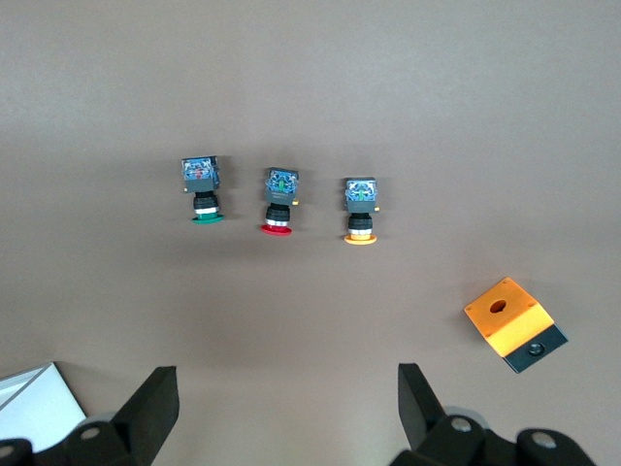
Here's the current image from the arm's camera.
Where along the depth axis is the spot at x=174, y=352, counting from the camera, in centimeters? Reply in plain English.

In this image, the depth of the spot at x=174, y=352 is roughly 53.6 cm.

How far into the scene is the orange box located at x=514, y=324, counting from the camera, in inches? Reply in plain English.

From the lens, the orange box located at x=514, y=324 is about 16.7 in away.

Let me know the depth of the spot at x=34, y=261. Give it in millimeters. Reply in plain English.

From the viewpoint of this photo, the spot at x=34, y=261 is 498 mm away.

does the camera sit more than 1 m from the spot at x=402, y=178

No

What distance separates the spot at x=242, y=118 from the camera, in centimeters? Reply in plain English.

The range from the camera to the spot at x=242, y=118 is 43.8 cm.

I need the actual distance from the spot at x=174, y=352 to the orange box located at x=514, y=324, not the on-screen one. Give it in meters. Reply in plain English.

A string stretched from the spot at x=174, y=352 to the orange box located at x=514, y=324 would measure 0.448 m.

